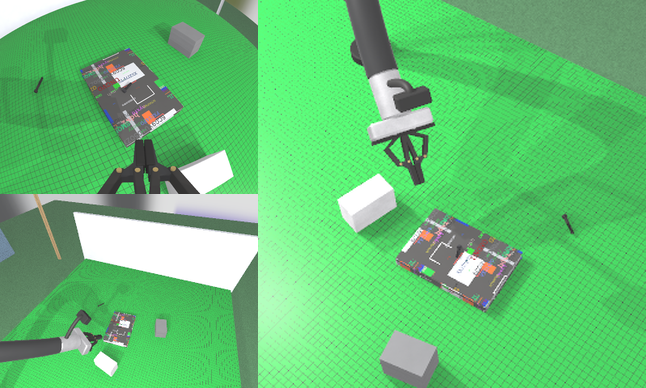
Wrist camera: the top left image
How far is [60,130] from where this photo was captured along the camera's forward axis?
24.1 centimetres

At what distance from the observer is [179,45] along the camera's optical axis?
0.33 meters

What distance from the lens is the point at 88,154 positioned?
22.2 centimetres

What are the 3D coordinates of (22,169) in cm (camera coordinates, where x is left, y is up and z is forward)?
(20.4, -13.6, 19.7)

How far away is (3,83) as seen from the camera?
11.68 inches

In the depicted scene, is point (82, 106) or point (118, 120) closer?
point (118, 120)

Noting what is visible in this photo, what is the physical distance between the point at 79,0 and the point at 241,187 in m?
0.81

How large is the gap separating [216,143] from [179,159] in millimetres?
84

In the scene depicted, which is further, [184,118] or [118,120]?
[184,118]

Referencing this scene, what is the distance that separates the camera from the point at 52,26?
1.369 ft

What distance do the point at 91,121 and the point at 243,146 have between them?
0.31 metres

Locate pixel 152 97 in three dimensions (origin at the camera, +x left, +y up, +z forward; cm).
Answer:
(-4.2, 0.0, 25.7)

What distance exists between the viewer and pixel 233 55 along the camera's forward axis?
0.36 m

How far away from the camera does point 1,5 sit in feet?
1.06

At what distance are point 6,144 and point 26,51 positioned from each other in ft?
0.94

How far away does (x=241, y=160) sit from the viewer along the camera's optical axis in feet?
0.68

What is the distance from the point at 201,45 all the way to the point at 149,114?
0.29m

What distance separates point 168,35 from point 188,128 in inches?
10.75

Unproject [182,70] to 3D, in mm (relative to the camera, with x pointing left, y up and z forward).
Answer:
(-124, 63, 315)

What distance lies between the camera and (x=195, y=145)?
0.752 feet
